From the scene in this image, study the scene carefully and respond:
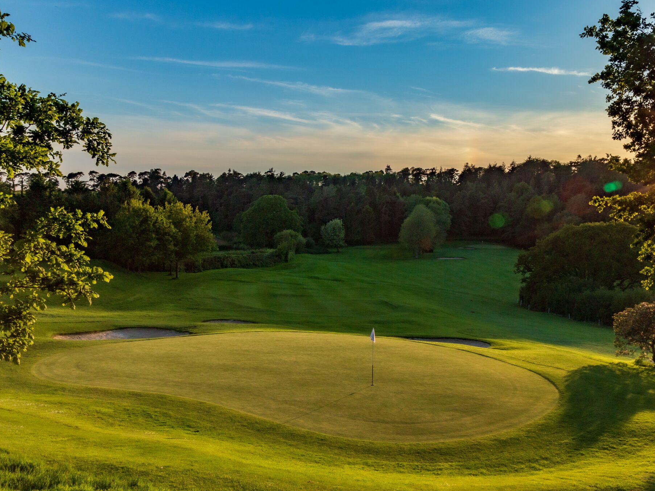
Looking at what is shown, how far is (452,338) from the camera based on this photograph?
28.2 metres

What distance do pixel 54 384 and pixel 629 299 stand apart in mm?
44238

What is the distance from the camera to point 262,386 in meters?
15.4

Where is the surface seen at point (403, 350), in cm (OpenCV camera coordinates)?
(315, 435, 2065)

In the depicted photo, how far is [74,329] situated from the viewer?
26.4m

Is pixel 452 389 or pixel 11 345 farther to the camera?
pixel 452 389

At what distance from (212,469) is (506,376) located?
11.3 m

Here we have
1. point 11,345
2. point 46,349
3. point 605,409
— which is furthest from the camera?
point 46,349

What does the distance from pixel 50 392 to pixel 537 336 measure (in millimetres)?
29178

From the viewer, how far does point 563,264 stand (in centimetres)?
5179

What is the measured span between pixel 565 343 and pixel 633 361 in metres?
8.31

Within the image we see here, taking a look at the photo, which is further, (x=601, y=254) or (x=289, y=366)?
(x=601, y=254)

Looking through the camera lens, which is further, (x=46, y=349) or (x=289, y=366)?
(x=46, y=349)

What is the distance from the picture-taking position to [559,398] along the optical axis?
15.0 metres

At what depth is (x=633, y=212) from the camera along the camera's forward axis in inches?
506

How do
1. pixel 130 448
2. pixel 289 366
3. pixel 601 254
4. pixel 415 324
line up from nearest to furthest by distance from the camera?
pixel 130 448 < pixel 289 366 < pixel 415 324 < pixel 601 254

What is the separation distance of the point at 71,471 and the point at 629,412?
14.2 m

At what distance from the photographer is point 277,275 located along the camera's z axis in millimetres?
54326

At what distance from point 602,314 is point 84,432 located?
44.9 meters

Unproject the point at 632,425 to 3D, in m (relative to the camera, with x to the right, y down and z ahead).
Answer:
(8.29, 4.92, 13.16)

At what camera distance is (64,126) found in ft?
31.6

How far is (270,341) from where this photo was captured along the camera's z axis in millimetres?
21955

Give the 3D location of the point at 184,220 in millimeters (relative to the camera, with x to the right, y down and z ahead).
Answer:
(-14232, -2488, 52153)
